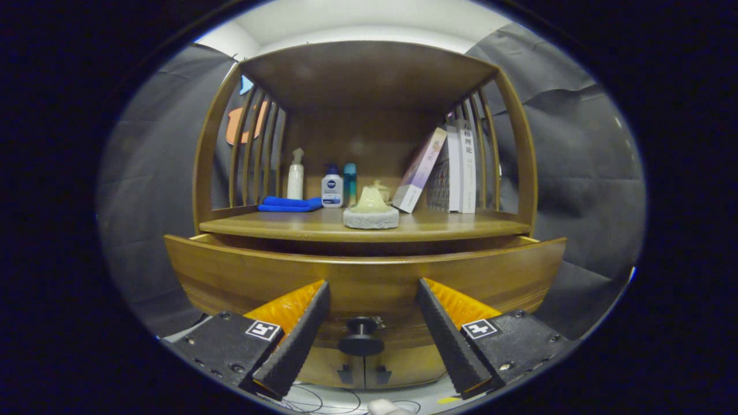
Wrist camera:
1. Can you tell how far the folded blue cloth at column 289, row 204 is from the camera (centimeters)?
40.5 cm.
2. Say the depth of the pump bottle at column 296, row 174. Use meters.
0.491 m.
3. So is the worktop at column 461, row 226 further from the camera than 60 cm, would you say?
No.
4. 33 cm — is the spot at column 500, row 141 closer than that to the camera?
No.
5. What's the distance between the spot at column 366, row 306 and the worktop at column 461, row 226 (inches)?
7.2 in.
